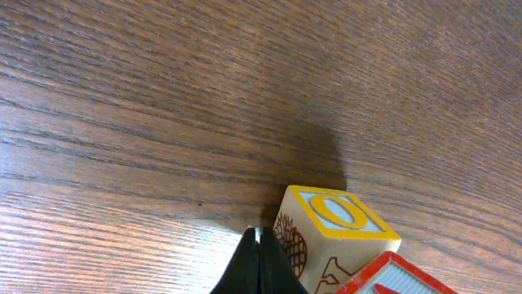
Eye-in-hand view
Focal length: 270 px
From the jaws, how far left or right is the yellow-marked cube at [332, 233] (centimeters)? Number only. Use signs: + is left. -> -2.2
